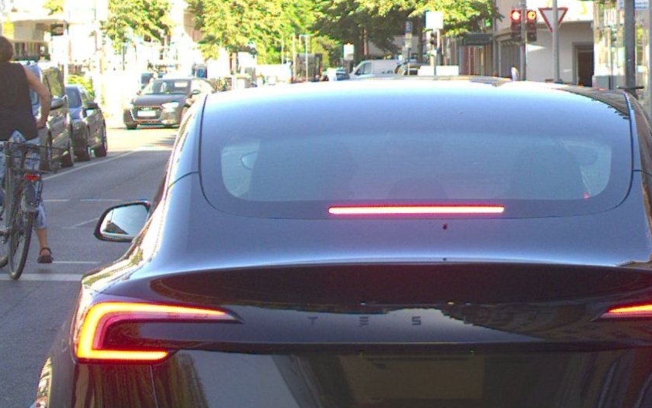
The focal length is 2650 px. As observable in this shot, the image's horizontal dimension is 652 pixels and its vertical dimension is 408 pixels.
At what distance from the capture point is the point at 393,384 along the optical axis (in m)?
5.71

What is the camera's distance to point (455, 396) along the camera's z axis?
5.78 m

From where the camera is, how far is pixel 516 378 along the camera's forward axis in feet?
18.9

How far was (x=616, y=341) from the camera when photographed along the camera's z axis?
19.1 ft

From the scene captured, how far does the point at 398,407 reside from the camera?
574 centimetres
